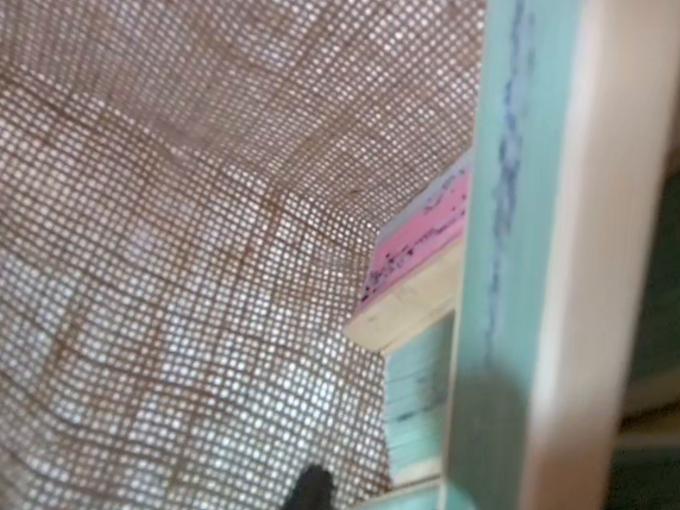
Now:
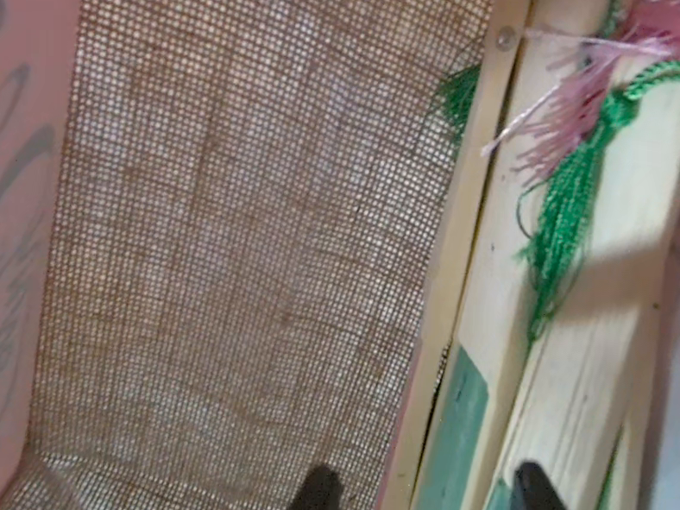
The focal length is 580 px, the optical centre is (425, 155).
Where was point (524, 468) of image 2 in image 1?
moved
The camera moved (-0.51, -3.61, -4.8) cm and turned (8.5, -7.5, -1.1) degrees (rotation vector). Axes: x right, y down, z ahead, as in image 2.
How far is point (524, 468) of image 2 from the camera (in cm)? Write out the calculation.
Match in image 1: it moved, so can't triangulate
Depth ≈ 9.0 cm
